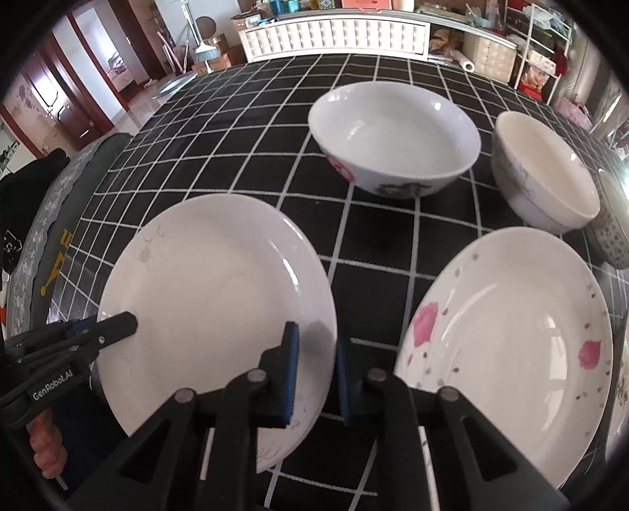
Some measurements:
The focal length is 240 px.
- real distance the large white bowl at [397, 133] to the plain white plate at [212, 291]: 17.3 cm
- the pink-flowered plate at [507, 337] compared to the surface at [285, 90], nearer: the pink-flowered plate at [507, 337]
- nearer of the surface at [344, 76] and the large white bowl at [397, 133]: the large white bowl at [397, 133]
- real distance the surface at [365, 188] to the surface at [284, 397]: 11.6 cm
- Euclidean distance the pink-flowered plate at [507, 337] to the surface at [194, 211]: 21.5 cm
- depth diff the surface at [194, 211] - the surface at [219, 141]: -7.4 cm
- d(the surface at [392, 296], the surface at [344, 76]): 29.1 cm
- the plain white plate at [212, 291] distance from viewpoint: 14.3 cm
